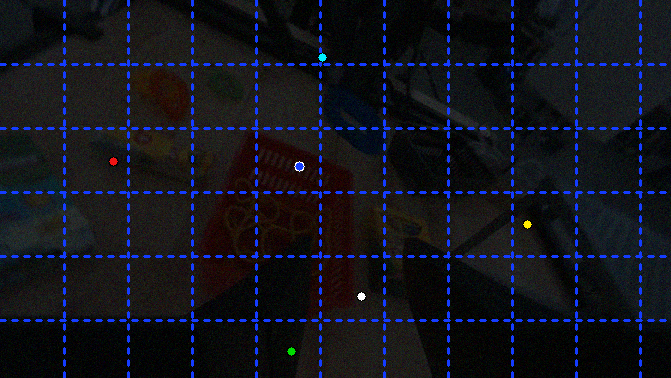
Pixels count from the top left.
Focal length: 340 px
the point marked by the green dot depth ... 7.5 cm
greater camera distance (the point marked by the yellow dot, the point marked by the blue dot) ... the point marked by the yellow dot
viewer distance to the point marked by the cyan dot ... 61.5 cm
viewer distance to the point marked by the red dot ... 29.7 cm
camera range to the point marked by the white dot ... 32.6 cm
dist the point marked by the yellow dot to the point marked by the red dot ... 61.6 cm
